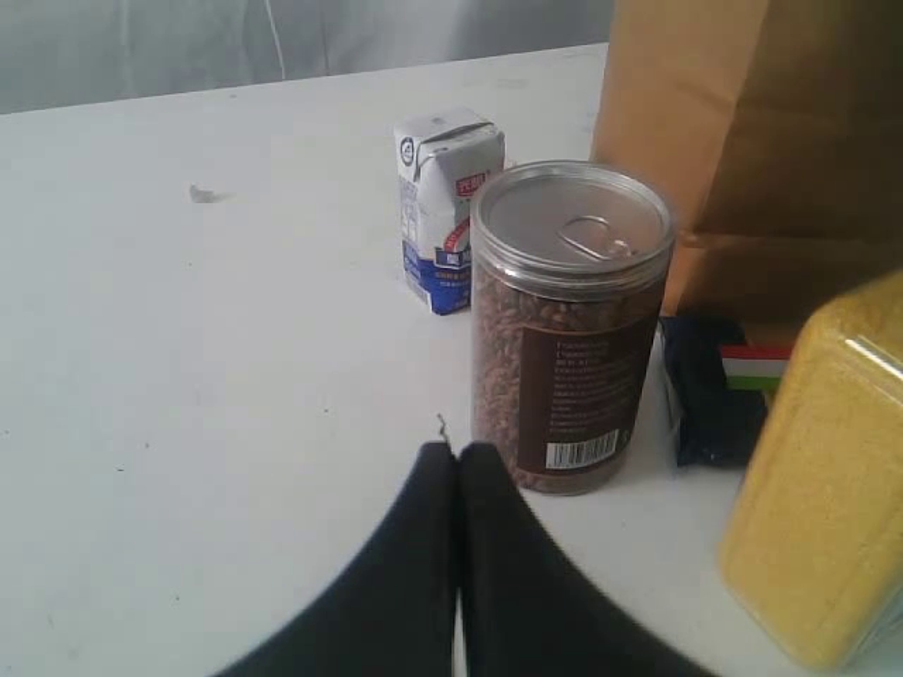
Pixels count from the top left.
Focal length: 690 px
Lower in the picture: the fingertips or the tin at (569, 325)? the fingertips
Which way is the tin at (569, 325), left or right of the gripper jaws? right
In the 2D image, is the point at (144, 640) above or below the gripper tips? below
